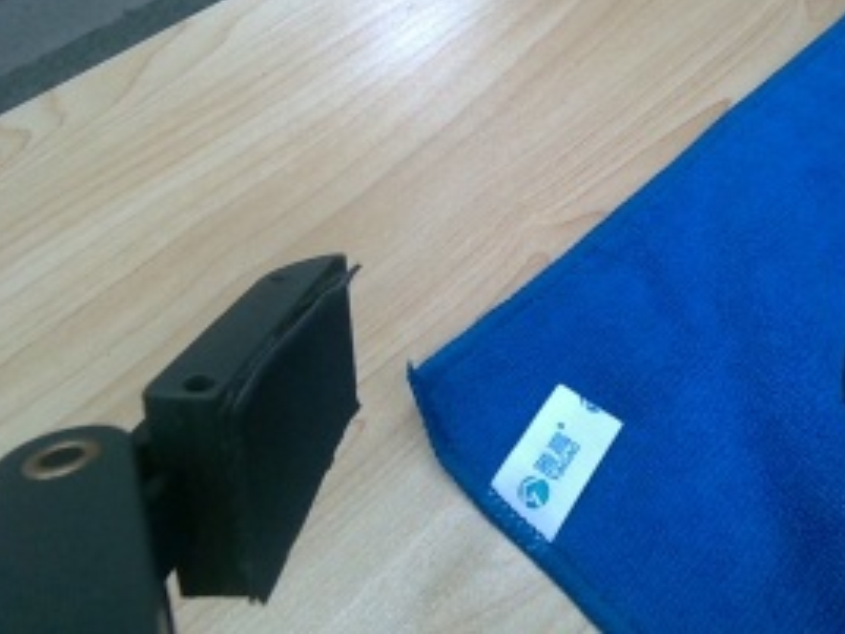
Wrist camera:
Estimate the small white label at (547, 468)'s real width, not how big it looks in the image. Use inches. 0.8 inches.
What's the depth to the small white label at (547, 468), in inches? 7.0 inches.
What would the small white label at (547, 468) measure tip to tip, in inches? 1.3 inches.
